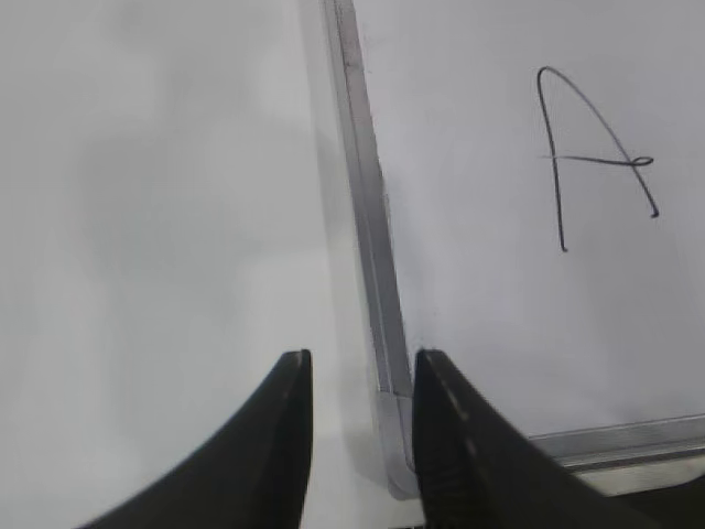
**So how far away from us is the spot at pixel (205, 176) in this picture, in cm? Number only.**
31.3

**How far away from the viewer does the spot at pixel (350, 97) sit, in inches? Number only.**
12.8

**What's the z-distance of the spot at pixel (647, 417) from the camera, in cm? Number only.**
27.7

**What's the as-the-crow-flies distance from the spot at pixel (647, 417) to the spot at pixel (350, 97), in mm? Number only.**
236

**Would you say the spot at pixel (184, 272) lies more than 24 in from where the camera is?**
no

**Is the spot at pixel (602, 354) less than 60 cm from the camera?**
yes

